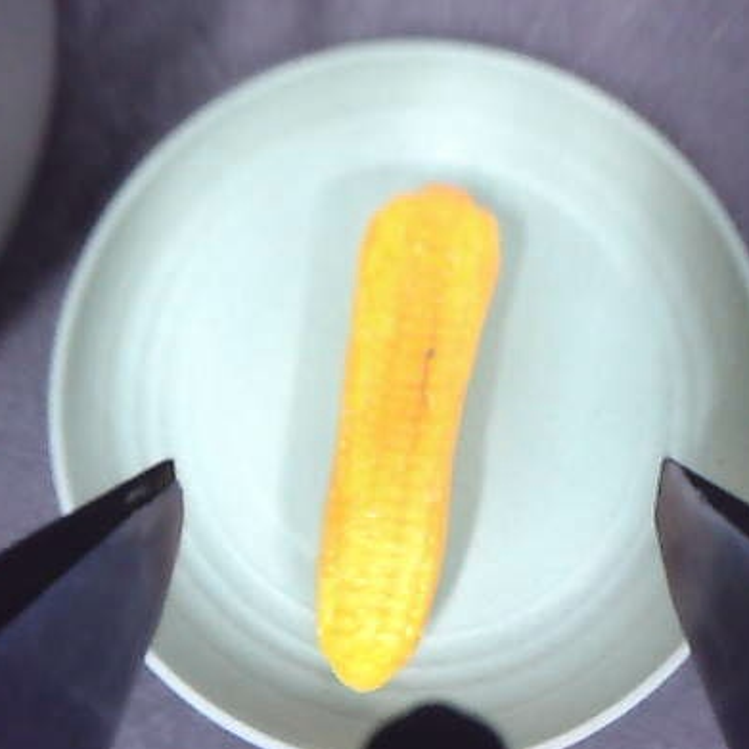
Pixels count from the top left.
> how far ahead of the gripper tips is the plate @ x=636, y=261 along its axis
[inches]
About 5.3 inches
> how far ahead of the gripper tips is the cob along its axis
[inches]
About 3.1 inches
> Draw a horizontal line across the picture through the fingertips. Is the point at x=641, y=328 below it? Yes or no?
No
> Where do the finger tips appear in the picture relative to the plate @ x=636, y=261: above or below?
Below
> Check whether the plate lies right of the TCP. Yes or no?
Yes
